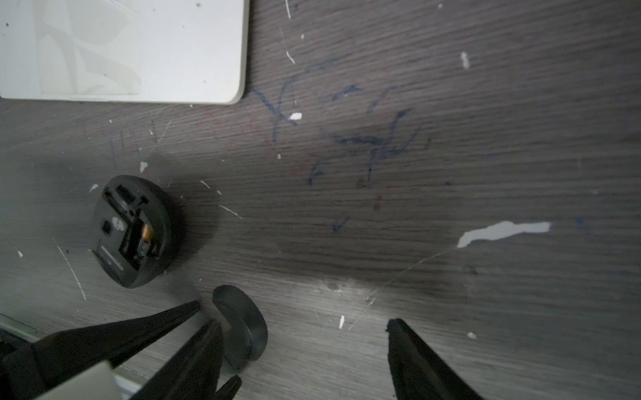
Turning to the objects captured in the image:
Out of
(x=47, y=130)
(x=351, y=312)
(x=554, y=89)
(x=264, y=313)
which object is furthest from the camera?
(x=47, y=130)

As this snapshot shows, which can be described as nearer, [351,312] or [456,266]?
[456,266]

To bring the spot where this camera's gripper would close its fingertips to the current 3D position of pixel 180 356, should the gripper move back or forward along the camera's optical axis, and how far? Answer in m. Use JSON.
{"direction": "back", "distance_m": 0.030}

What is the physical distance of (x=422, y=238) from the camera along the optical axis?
113mm

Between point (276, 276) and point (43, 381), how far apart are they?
11.3 centimetres

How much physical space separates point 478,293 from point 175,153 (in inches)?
7.96

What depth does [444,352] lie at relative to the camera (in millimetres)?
117

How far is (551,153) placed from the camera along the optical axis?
0.298ft

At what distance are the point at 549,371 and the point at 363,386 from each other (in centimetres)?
9.0

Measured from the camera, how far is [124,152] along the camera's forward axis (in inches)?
7.28

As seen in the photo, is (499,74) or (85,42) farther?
(85,42)

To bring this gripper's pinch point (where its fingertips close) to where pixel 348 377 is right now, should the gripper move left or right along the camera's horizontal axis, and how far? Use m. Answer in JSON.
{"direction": "right", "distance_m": 0.024}

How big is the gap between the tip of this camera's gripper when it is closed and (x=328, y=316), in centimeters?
4.7

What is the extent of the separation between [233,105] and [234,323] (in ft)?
0.45

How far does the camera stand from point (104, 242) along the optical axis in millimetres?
162

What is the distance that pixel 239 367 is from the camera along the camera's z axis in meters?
0.17

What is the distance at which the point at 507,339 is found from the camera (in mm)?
105

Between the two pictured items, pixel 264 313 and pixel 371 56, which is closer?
pixel 371 56

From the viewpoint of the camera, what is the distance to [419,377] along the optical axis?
0.230ft

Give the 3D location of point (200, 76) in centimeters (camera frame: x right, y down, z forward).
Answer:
(-6.7, -7.2, 13.8)

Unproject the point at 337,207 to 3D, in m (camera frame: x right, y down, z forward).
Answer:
(0.016, 0.003, 0.126)

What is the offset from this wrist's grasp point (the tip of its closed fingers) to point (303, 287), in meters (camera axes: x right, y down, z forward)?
(-0.004, 0.000, 0.047)

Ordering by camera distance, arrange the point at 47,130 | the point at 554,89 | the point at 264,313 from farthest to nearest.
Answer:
the point at 47,130, the point at 264,313, the point at 554,89

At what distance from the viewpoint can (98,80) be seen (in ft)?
0.57

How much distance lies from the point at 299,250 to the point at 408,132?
0.09m

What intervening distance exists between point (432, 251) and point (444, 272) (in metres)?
0.01

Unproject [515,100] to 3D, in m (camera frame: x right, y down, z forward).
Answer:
(0.086, -0.039, 0.092)
